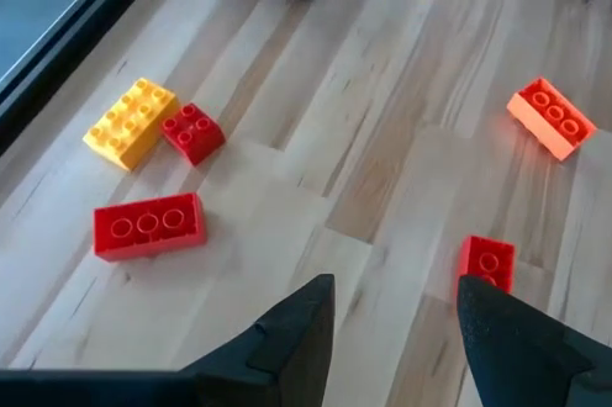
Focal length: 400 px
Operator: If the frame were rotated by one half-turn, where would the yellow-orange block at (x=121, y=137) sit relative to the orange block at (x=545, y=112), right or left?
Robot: right
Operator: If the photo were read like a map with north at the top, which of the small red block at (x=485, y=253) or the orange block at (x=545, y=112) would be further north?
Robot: the orange block
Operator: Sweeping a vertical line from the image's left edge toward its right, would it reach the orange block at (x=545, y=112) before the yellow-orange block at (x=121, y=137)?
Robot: no
